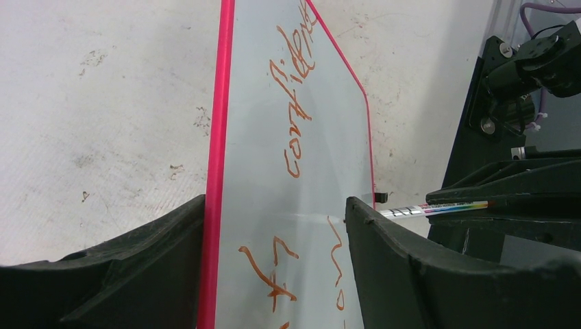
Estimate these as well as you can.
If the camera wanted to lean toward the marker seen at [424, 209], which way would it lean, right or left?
right

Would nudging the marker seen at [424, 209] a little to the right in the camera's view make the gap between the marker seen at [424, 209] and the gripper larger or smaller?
larger

